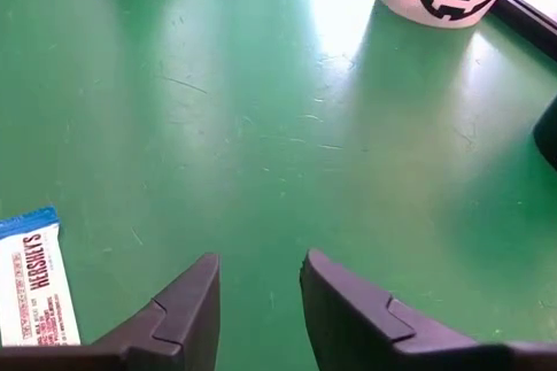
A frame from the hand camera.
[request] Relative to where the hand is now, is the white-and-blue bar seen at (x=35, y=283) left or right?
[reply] left
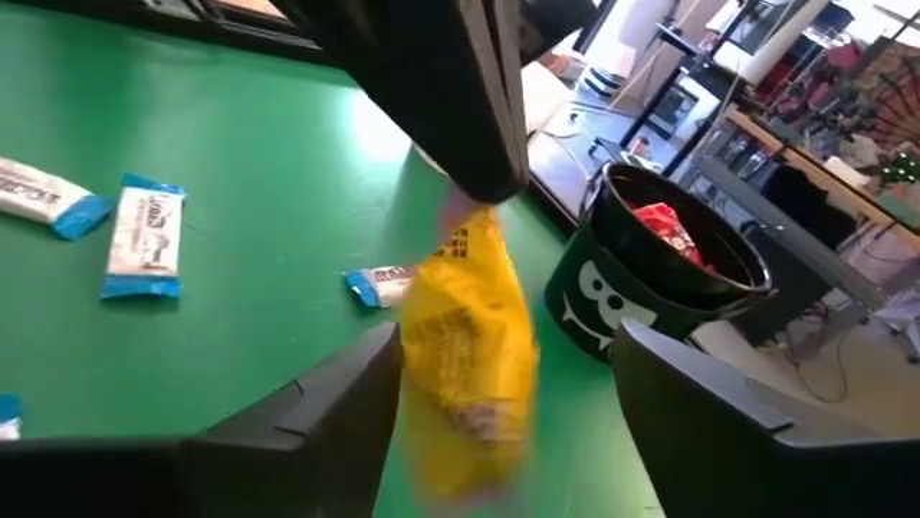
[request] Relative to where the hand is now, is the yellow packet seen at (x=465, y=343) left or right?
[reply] left
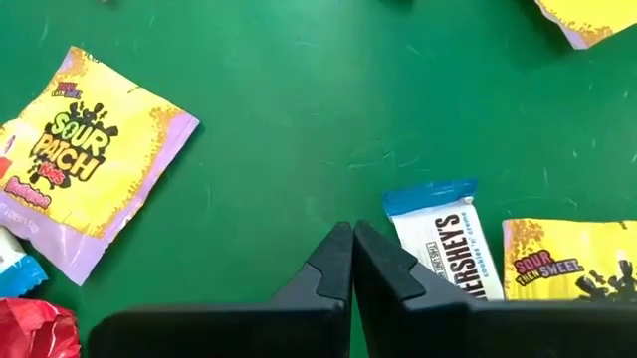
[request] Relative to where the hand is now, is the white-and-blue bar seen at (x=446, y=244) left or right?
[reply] right
